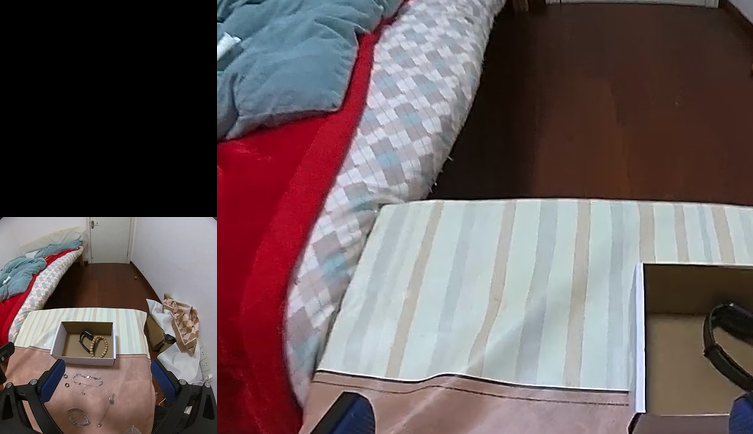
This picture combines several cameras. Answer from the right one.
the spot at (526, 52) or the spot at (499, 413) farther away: the spot at (526, 52)
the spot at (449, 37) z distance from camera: 0.818 m
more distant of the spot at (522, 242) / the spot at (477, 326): the spot at (522, 242)
